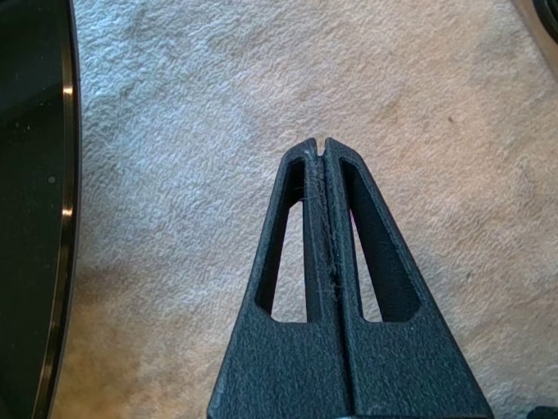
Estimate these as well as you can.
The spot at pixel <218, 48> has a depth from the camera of 65.7cm.
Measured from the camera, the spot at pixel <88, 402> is 64.6cm away.
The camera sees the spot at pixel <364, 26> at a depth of 66.4cm.
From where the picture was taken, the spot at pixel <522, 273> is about 66.3cm away.
